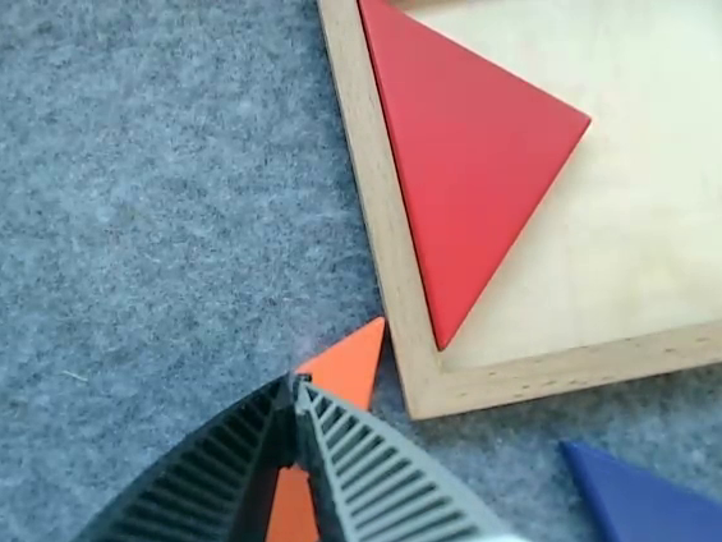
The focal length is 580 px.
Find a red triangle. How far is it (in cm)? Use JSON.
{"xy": [483, 141], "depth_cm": 14.0}
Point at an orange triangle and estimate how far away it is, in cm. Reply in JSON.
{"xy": [344, 370], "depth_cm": 13.4}
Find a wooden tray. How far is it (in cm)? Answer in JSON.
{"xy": [611, 288], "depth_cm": 14.1}
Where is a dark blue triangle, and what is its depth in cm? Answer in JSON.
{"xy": [668, 536], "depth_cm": 12.5}
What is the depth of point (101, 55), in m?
0.16
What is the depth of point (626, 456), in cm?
13.6
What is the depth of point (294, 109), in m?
0.16
